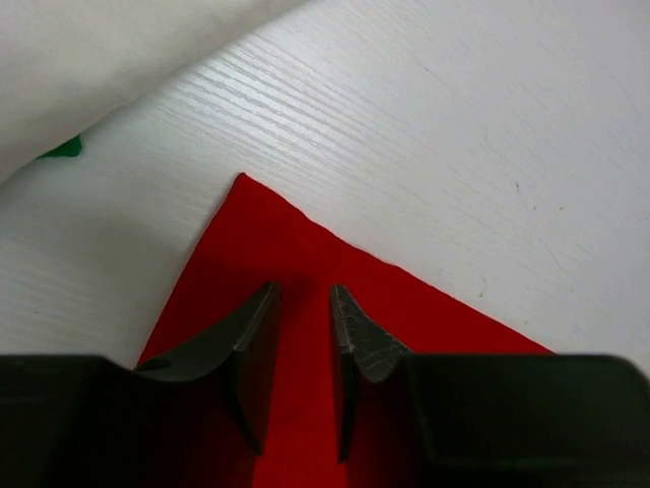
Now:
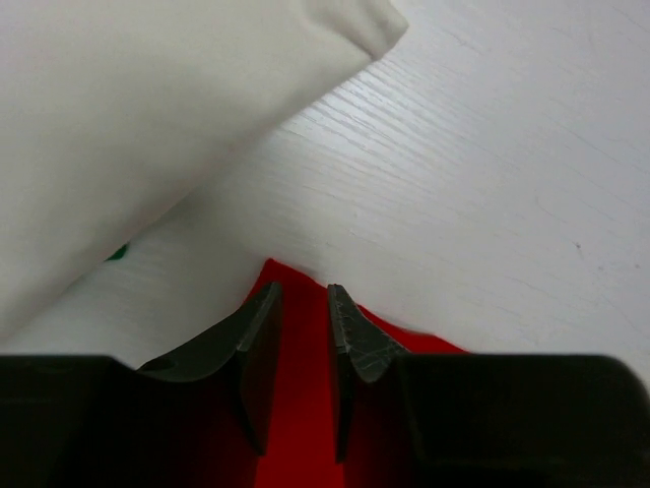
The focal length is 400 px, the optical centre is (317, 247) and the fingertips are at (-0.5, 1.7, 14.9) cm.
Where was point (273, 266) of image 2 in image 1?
[244, 181]
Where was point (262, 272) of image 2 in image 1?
[233, 188]
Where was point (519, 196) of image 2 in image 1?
[470, 132]
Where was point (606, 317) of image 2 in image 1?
[539, 255]
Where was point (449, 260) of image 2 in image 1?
[412, 191]
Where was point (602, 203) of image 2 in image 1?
[535, 146]
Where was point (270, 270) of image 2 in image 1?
[241, 186]
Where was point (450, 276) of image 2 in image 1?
[413, 206]
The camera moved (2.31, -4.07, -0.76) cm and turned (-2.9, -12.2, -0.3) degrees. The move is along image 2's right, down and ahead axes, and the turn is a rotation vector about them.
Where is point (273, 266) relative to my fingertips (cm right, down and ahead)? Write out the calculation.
In image 1: (244, 181)
Lens distortion: small
Without the rotation = (244, 181) rotated by (2.9, 12.2, 0.3) degrees = (330, 161)
Shift in y = 161 - 266 = -105 px
Pixels from centre = 161 - 247 = -86 px
Depth = (focal length * move down - pixels from centre * move ahead) / shift = (400 * (-4.07) - (-86) * (-0.76)) / (-105) = (-1628 - 65.36) / (-105) = -1693.36 / (-105) = 16.1 cm
Right of the camera = (x - centre x) * depth / focal length = (273 - 317) * 16.1 / 400 = -1.8 cm
Down from the camera = (y - centre y) * depth / focal length = (266 - 247) * 16.1 / 400 = 0.8 cm
Offset = (right, down, depth) - fingertips = (-1.8, 0.8, 16.1) - (-0.5, 1.7, 14.9) = (-1.3, -0.9, 1.2) cm
Between the fingers? no
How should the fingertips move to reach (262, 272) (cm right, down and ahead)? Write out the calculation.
In image 1: (233, 188)
Lens distortion: small
Without the rotation = (233, 188) rotated by (2.9, 12.2, 0.3) degrees = (319, 168)
Shift in y = 168 - 272 = -104 px
Pixels from centre = 168 - 247 = -79 px
Depth = (focal length * move down - pixels from centre * move ahead) / shift = (400 * (-4.07) - (-79) * (-0.76)) / (-104) = (-1628 - 60.04) / (-104) = -1688.04 / (-104) = 16.2 cm
Right of the camera = (x - centre x) * depth / focal length = (262 - 317) * 16.2 / 400 = -2.2 cm
Down from the camera = (y - centre y) * depth / focal length = (272 - 247) * 16.2 / 400 = 1.0 cm
Offset = (right, down, depth) - fingertips = (-2.2, 1.0, 16.2) - (-0.5, 1.7, 14.9) = (-1.7, -0.7, 1.3) cm
Between the fingers? maybe
